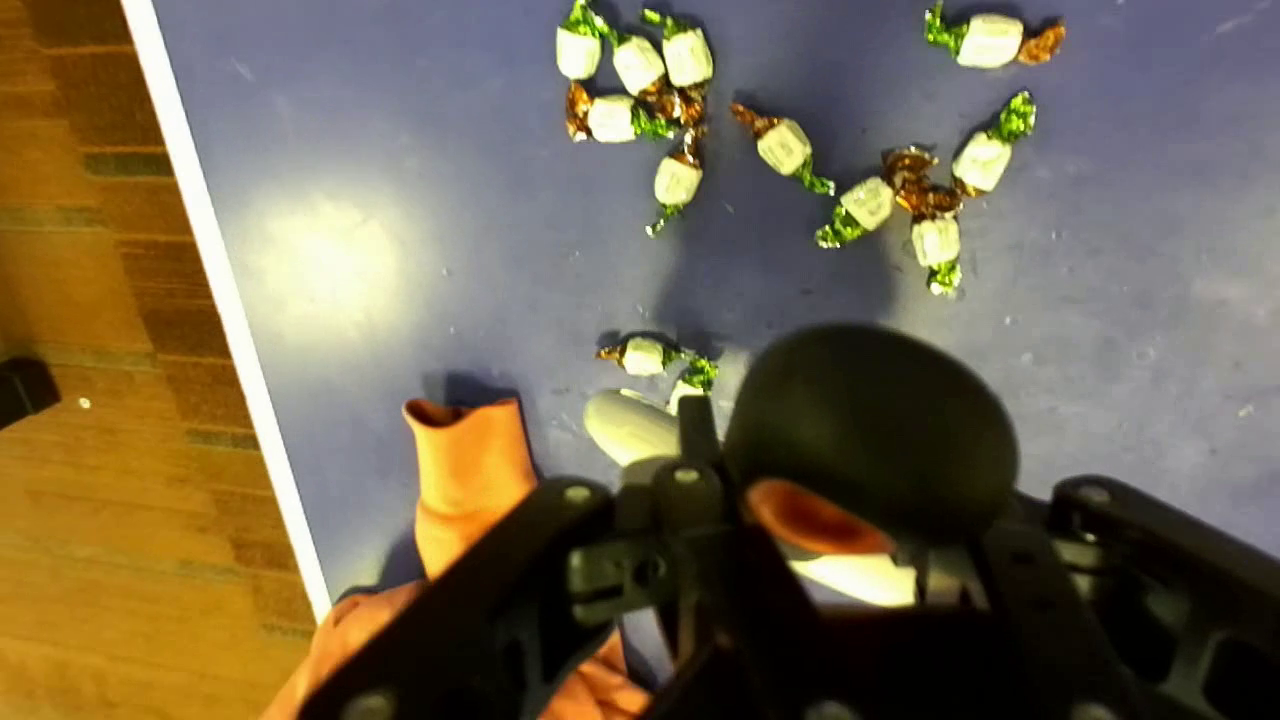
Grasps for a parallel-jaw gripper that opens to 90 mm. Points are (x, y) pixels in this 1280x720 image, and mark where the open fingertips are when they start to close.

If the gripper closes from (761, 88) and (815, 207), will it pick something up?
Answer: No

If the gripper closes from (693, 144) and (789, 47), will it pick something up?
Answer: No

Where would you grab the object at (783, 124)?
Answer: [[752, 170], [805, 106]]

